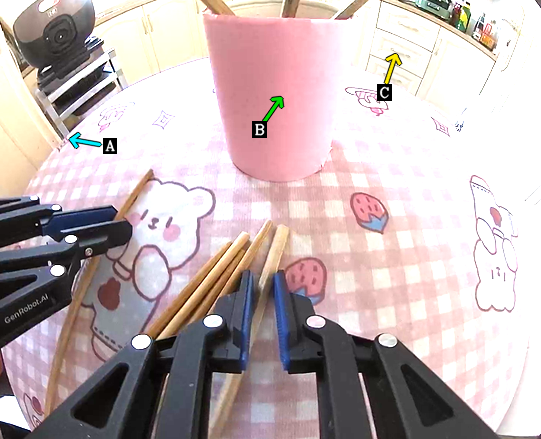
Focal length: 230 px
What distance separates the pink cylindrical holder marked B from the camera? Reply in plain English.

Around 0.100 metres.

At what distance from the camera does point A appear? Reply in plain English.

The depth is 0.196 metres.

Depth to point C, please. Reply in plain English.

Roughly 1.098 metres from the viewpoint.

